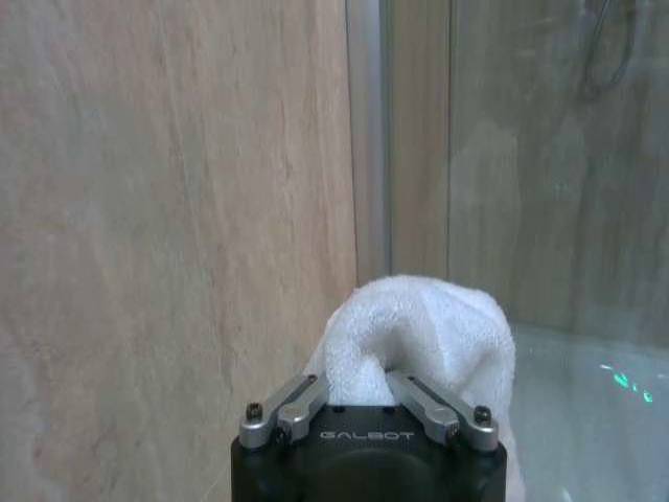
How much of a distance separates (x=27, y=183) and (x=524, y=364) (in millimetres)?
489

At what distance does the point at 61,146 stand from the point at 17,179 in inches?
0.81

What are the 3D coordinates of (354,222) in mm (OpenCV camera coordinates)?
(19, -31, 455)

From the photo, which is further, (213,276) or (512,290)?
(512,290)

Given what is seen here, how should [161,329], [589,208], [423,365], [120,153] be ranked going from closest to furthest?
[423,365] < [120,153] < [161,329] < [589,208]

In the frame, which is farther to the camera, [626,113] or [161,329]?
[626,113]

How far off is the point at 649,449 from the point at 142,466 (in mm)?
522

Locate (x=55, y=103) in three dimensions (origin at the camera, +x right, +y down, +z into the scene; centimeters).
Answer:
(-13.1, -5.2, 15.7)

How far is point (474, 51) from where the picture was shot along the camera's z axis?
375 millimetres

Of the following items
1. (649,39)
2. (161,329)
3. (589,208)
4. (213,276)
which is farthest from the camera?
(589,208)

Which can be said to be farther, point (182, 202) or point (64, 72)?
point (182, 202)

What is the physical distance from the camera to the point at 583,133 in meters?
0.35

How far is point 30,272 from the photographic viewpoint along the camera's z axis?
15.5 cm

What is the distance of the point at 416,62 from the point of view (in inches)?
15.80

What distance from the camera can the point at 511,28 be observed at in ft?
1.17

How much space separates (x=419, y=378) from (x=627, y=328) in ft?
1.22

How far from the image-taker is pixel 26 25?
0.15 metres

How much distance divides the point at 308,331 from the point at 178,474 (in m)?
0.17

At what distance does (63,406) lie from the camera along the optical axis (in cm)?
17.2

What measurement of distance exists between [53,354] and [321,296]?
26.6cm

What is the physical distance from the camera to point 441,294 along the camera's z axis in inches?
6.35

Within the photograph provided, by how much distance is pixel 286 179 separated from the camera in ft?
1.05

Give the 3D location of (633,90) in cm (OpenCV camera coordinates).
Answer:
(28.4, -11.8, 33.0)
